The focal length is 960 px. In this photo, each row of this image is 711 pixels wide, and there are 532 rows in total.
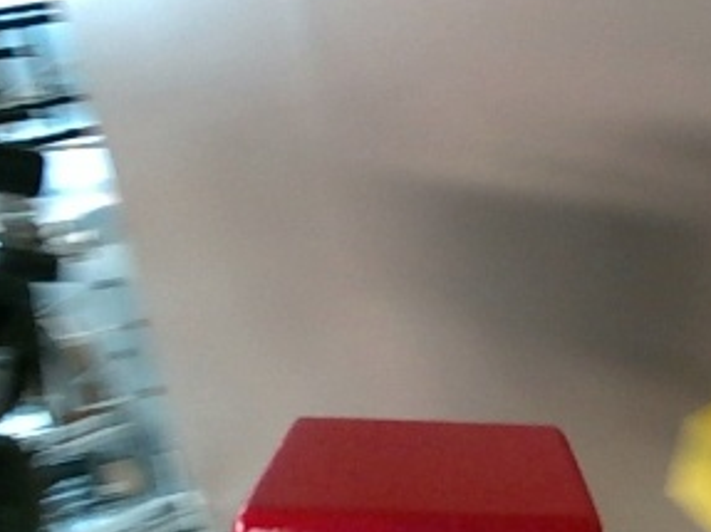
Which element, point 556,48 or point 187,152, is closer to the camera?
point 556,48

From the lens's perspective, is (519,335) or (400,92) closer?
(519,335)

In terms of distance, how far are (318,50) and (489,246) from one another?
21.4 centimetres

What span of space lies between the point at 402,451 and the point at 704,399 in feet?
1.059

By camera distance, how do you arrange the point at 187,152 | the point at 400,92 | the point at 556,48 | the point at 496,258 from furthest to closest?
the point at 187,152 → the point at 400,92 → the point at 496,258 → the point at 556,48

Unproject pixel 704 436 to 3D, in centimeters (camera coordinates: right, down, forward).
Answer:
(13.8, 6.8, 36.6)

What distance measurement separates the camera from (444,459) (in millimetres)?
153

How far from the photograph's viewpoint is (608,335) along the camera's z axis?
486 mm

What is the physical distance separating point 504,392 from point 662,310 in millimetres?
172

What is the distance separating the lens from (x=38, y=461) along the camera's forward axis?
35.6cm

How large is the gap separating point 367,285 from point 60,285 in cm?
37.0

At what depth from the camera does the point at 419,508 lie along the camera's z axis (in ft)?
0.437

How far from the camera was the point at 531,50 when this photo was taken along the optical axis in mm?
473

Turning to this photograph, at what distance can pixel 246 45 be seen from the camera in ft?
2.602

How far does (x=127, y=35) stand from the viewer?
42.49 inches

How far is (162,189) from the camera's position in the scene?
1132mm

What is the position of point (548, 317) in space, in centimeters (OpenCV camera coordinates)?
(10.9, 2.9, 53.0)

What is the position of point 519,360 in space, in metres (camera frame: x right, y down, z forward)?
(0.099, 0.056, 0.571)

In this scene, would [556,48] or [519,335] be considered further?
[519,335]

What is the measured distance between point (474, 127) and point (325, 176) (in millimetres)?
214

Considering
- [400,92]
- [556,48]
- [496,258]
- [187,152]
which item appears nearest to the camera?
[556,48]

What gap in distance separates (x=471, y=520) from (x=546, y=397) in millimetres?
441

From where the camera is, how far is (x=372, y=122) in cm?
64.5
